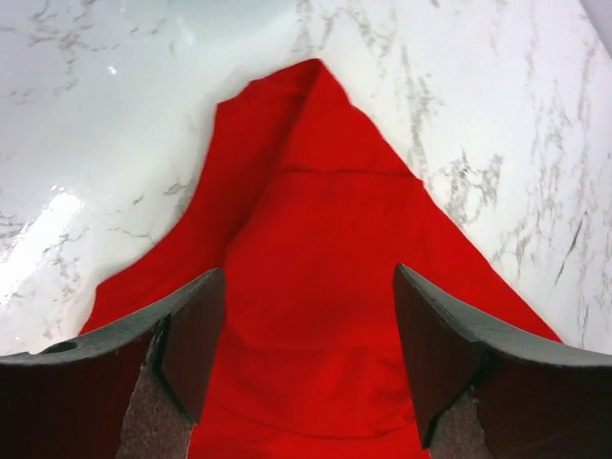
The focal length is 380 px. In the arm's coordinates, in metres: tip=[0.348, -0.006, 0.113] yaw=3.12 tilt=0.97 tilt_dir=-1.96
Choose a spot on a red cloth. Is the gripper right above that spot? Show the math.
Red cloth: at (307, 207)
Going straight down, the gripper lands at: (247, 263)
Gap right in the image ≈ 0.042 m
Gap up in the image ≈ 0.034 m
Image right, in the arm's axes = (cos(yaw), sin(yaw)) = (cos(3.12), sin(3.12)) = (-1.000, 0.022)
Image up, in the arm's axes = (-sin(yaw), cos(yaw)) = (-0.022, -1.000)
Move = gap right × image right + gap up × image up = 0.042 × (-1.000, 0.022) + 0.034 × (-0.022, -1.000) = (-0.043, -0.033) m
Target = tip + move = (0.348, -0.006) + (-0.043, -0.033) = (0.305, -0.039) m
Distance to move = √((-0.043)² + (-0.033)²) = 0.054 m
Lined up (within 0.02 m)? 0.054 ≥ 0.02, so no
